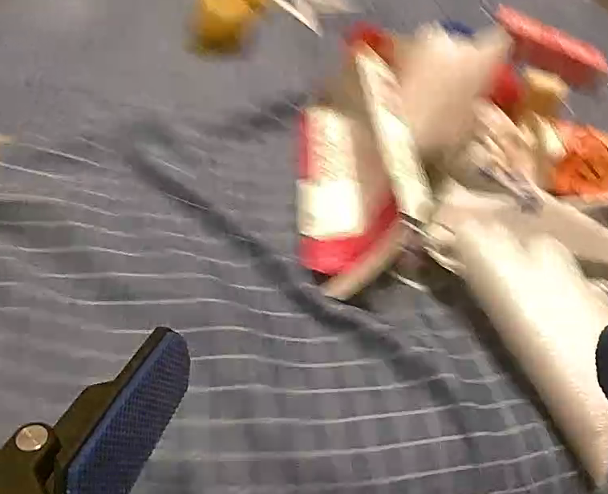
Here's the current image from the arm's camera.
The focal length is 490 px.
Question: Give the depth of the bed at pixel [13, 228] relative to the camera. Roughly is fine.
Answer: 20 cm

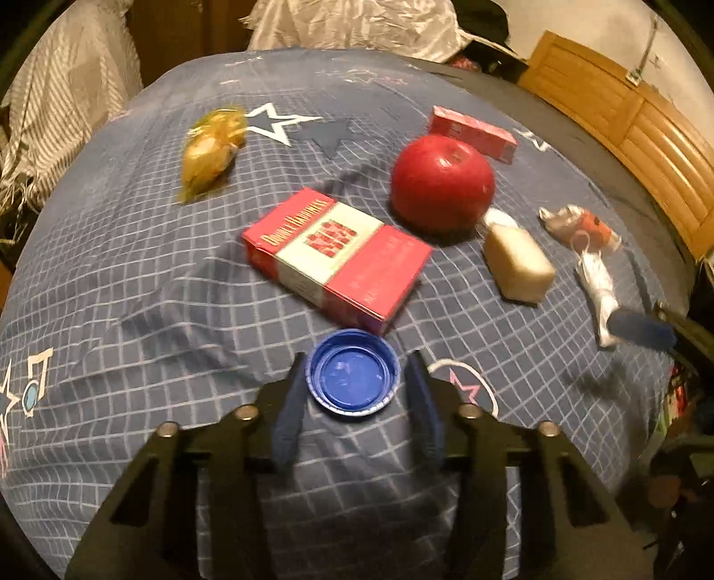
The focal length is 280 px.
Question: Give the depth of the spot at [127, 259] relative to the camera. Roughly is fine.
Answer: 13 cm

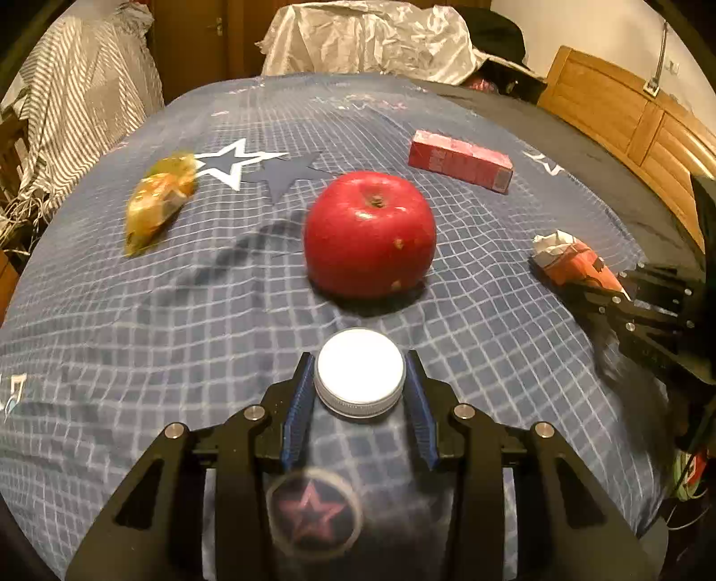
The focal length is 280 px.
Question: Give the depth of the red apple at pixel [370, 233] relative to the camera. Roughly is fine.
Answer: 12 cm

